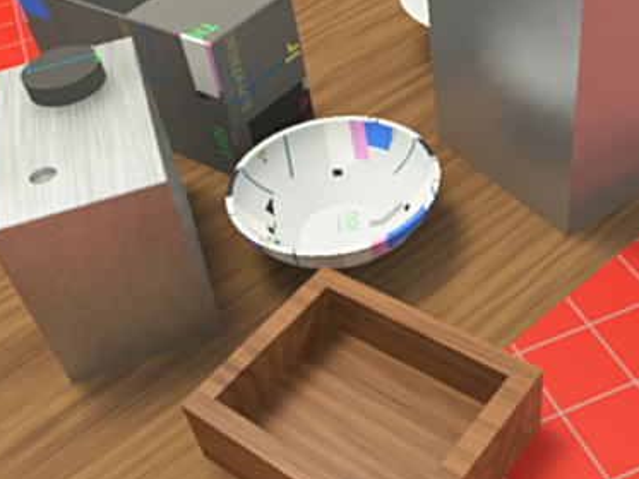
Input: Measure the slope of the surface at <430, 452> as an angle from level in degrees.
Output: 0°.
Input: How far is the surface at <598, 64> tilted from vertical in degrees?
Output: 0°.
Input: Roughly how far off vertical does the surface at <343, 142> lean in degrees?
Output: 32°.
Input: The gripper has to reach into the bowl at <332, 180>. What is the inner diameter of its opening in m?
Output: 0.079 metres.
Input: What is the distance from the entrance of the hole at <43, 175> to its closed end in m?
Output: 0.003 metres.
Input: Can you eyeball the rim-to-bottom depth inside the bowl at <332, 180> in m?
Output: 0.028 metres.
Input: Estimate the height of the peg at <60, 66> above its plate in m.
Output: 0.008 metres.
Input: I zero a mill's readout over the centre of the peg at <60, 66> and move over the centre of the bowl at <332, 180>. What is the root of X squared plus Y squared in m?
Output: 0.094 metres.
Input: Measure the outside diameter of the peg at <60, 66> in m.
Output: 0.029 metres.
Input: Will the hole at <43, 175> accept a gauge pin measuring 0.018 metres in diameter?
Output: Nope.
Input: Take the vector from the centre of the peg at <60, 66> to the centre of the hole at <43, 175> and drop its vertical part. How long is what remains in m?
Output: 0.055 metres.
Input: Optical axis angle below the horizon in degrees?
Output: 42°.
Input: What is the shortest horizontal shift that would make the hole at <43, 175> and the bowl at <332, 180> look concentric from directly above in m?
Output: 0.097 metres.
